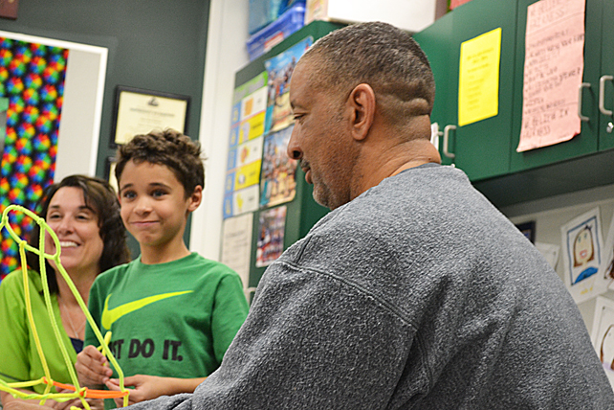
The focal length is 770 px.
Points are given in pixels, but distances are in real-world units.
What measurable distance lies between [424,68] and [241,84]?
2.25 metres

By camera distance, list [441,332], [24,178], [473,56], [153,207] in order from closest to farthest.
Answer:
1. [441,332]
2. [153,207]
3. [473,56]
4. [24,178]

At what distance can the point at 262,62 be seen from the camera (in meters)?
2.94

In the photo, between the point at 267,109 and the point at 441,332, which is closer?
the point at 441,332

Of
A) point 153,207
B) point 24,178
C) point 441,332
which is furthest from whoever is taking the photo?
point 24,178

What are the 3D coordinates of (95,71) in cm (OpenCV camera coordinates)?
(-83, -52, 302)

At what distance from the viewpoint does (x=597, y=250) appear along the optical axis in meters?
2.08

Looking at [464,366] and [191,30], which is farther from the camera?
[191,30]

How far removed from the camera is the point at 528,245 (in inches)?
31.8

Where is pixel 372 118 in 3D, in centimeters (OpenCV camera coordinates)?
(8, -10, 88)

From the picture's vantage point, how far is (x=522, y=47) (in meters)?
2.01

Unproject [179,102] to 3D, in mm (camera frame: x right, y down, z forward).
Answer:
(-525, -422, 3154)

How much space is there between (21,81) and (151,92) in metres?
0.50

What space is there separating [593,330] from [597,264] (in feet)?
0.59

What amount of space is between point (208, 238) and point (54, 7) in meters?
1.09

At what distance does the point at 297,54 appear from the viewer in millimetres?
2646

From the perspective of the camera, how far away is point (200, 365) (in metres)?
1.34

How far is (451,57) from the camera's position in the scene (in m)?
2.29

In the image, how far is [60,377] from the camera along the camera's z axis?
1549 mm

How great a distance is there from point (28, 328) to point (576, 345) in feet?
3.96

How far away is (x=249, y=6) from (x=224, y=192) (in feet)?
2.62

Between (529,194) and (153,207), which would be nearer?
(153,207)

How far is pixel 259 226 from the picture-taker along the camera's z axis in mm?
2805
